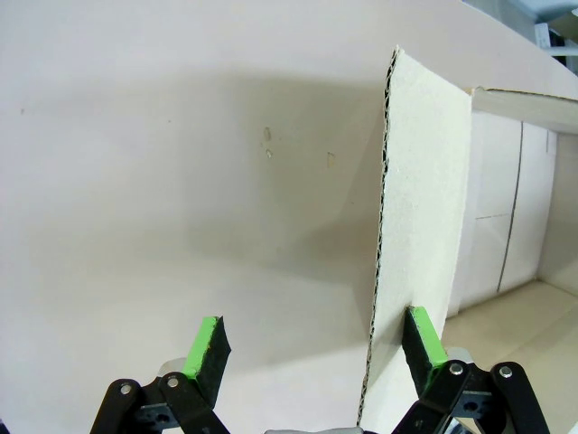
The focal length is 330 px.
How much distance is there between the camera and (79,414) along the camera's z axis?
0.241 m

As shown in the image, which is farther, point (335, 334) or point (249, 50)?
point (335, 334)

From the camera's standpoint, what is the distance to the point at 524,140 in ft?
1.126

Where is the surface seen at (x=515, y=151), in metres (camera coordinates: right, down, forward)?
(0.279, -0.104, 0.341)

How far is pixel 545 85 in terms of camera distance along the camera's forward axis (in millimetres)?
349

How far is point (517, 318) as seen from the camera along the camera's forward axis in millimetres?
346

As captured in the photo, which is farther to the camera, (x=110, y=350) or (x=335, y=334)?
(x=335, y=334)

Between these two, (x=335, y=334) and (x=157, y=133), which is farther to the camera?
(x=335, y=334)

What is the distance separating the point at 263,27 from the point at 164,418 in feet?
0.814

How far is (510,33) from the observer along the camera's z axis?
0.300 m

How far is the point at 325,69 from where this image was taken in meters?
0.238

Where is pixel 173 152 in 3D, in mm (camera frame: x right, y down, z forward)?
(-87, -58, 217)

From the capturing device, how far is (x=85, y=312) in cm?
22.2

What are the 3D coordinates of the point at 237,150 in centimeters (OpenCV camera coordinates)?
(-4.3, -6.1, 23.4)

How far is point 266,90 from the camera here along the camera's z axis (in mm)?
228

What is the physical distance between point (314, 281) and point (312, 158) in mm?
108

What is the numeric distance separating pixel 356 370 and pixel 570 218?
1.295ft

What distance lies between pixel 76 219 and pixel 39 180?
42mm

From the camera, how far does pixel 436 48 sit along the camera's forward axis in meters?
0.268

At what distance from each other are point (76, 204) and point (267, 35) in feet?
0.620

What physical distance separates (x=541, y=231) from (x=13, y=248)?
65.1 centimetres
